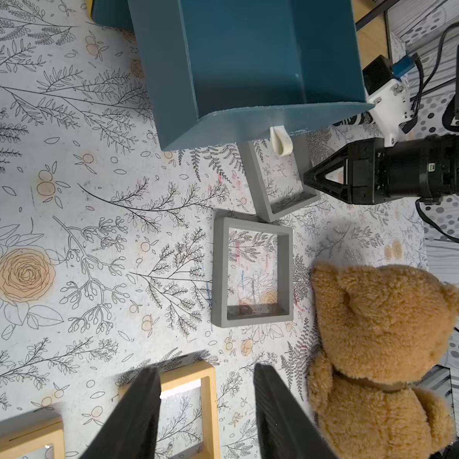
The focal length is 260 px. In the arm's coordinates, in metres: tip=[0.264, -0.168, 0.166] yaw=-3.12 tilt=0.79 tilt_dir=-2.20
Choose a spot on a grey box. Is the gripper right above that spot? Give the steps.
Grey box: at (222, 222)
Going straight down, the gripper lands at: (109, 312)
Error right in the picture ≈ 0.113 m
Error up in the picture ≈ 0.084 m
Picture right, in the arm's axes = (cos(yaw), sin(yaw)) = (cos(-3.12), sin(-3.12)) = (-1.000, -0.022)
Picture up, in the arm's axes = (-sin(yaw), cos(yaw)) = (0.022, -1.000)
Move = error right × picture right + error up × picture up = 0.113 × (-1.000, -0.022) + 0.084 × (0.022, -1.000) = (-0.111, -0.086) m
New position = tip + move = (0.264, -0.168) + (-0.111, -0.086) = (0.153, -0.254) m
Distance to move = √((-0.111)² + (-0.086)²) = 0.140 m
Lined up (within 0.02 m)? 0.140 ≥ 0.02, so no
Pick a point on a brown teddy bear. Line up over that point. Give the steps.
Brown teddy bear: at (388, 311)
Going straight down, the gripper lands at: (109, 312)
Error right in the picture ≈ 0.291 m
Error up in the picture ≈ -0.010 m
Picture right, in the arm's axes = (cos(yaw), sin(yaw)) = (cos(-3.12), sin(-3.12)) = (-1.000, -0.022)
Picture up, in the arm's axes = (-sin(yaw), cos(yaw)) = (0.022, -1.000)
Move = error right × picture right + error up × picture up = 0.291 × (-1.000, -0.022) + (-0.010) × (0.022, -1.000) = (-0.291, 0.004) m
New position = tip + move = (0.264, -0.168) + (-0.291, 0.004) = (-0.027, -0.164) m
Distance to move = √((-0.291)² + 0.004²) = 0.291 m
Lined up before the move (within 0.02 m)? 0.291 ≥ 0.02, so no
